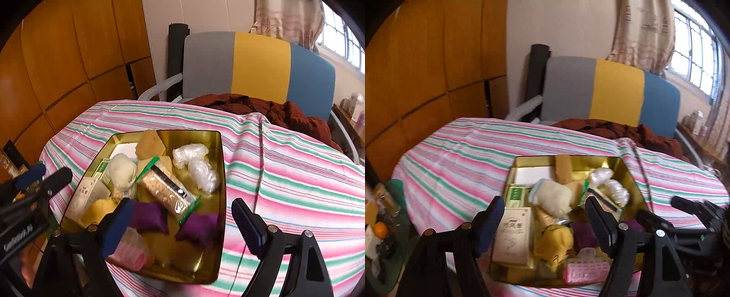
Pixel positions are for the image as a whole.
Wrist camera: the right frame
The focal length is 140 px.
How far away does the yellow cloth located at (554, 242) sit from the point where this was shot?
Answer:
16.5 centimeters
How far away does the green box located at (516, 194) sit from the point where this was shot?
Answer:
26.5 centimeters
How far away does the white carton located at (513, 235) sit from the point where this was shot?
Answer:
18.1 centimeters
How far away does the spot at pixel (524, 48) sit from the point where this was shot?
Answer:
104.4 centimeters
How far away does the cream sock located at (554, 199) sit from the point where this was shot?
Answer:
22.5 centimeters
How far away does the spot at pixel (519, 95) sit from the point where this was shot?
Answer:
139.3 centimeters
